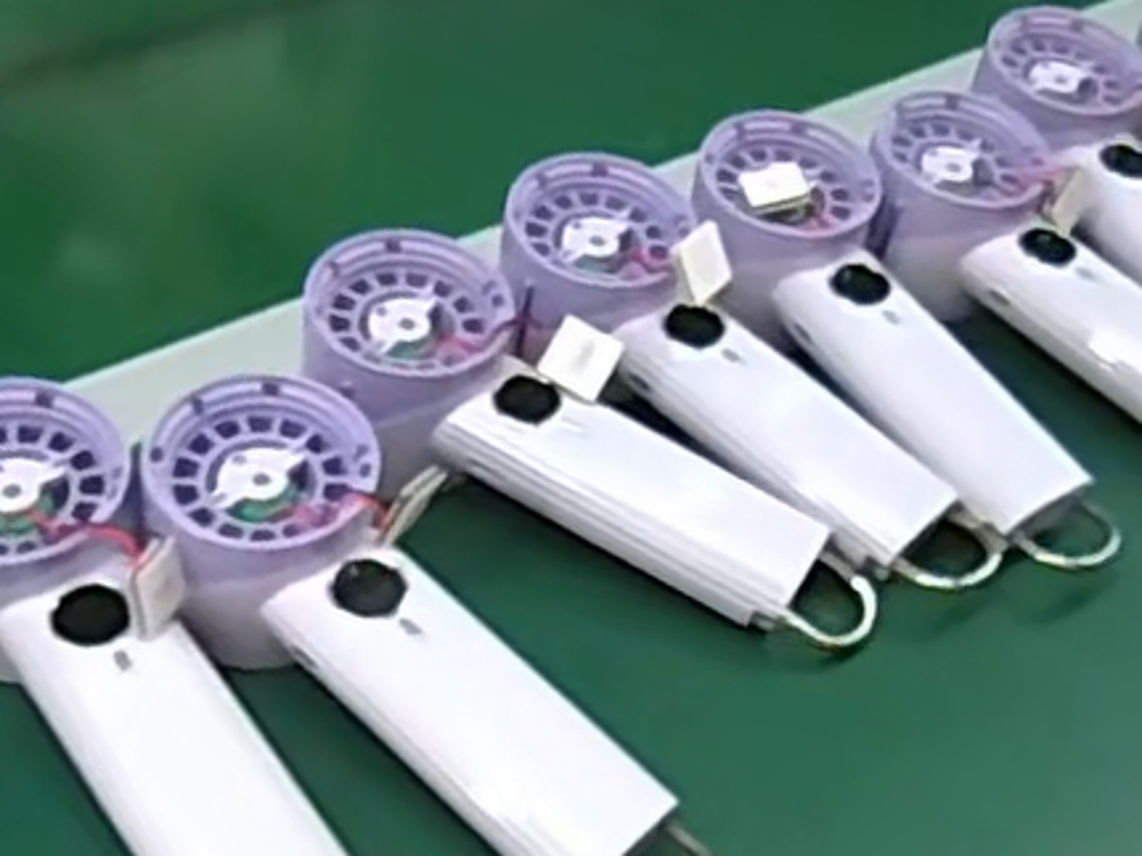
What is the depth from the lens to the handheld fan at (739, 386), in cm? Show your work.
Edge pixels: (547, 157), (950, 591)
True span parallel to the image plane ≈ 18.8 cm
Apparent span = √((950 − 547)² + (591 − 157)²) = 592 px
Focal length ≈ 1610 px
Distance from the camera = focal length × true span ÷ apparent span = 1610 × 18.8 ÷ 592 = 51.1 cm
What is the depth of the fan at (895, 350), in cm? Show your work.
Edge pixels: (737, 113), (1048, 566)
True span parallel to the image plane ≈ 18.3 cm
Apparent span = √((1048 − 737)² + (566 − 113)²) = 549 px
Distance from the camera = focal length × true span ÷ apparent span = 1610 × 18.3 ÷ 549 = 53.7 cm
